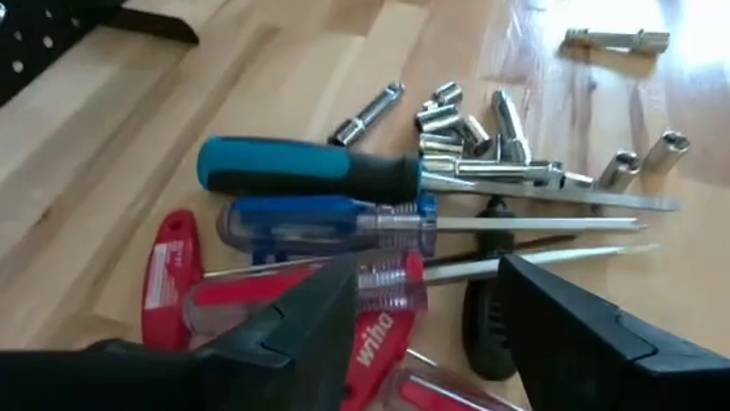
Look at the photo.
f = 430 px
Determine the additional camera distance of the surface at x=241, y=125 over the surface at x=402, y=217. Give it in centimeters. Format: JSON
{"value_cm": 8}

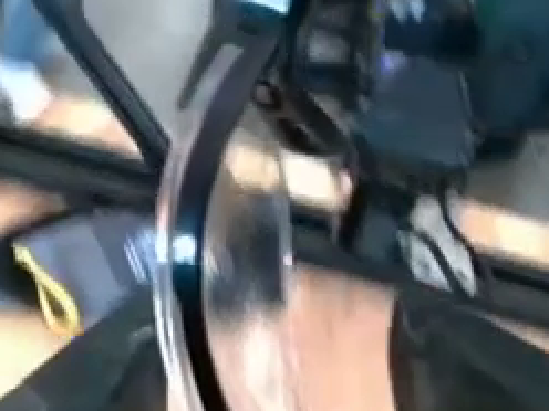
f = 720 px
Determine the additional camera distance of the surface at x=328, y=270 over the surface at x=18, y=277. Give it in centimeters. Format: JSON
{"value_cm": 12}

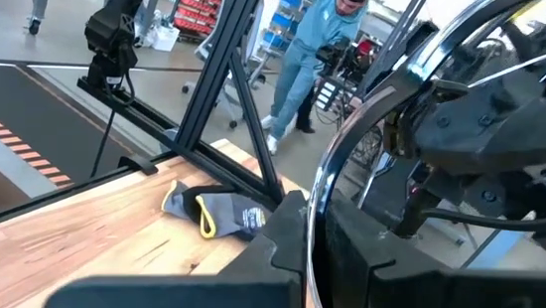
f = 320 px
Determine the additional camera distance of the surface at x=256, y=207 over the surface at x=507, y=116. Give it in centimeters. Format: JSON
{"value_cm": 41}

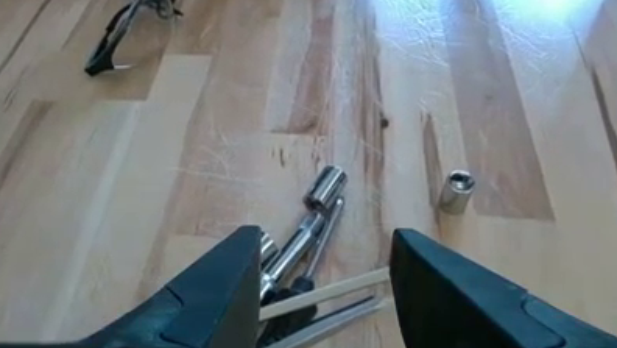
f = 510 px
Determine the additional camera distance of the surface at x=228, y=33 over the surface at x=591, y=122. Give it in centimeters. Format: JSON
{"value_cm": 6}

